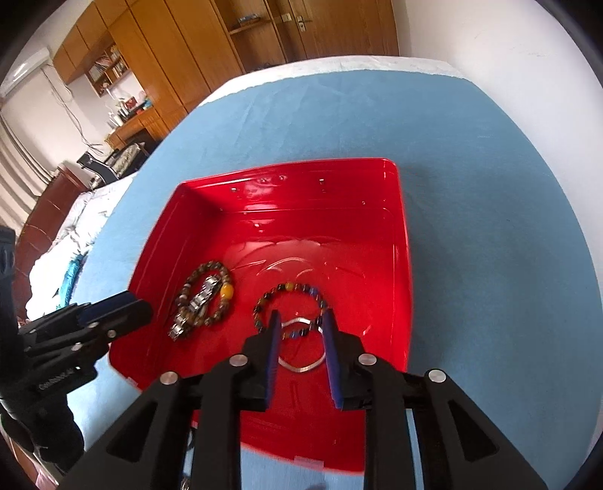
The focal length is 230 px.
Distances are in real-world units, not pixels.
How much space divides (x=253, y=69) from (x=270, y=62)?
0.605 ft

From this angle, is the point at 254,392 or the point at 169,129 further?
the point at 169,129

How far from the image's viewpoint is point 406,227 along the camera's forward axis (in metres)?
0.142

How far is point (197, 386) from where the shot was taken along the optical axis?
0.210ft

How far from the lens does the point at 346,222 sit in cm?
23.3

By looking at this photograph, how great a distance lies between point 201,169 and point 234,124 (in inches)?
6.26

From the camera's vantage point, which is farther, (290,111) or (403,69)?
(403,69)

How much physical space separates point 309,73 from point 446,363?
783 mm

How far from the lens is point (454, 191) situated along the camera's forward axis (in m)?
0.221

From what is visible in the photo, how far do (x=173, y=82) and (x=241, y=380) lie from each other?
241.7cm

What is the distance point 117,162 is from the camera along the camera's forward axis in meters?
1.537

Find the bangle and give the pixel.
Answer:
[302, 345]

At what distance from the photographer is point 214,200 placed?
0.871 ft

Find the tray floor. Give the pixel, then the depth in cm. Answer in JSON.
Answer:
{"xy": [339, 264], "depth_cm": 21.1}

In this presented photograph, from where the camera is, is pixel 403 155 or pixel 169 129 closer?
pixel 403 155

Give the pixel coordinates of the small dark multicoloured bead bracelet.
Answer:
[290,305]

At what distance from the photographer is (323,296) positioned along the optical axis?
0.200 metres

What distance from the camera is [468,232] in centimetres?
19.2

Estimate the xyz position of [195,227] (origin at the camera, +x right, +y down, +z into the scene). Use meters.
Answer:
(-0.134, -0.036, 0.267)

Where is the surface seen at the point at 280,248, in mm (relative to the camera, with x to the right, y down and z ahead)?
(-22, -8, 236)
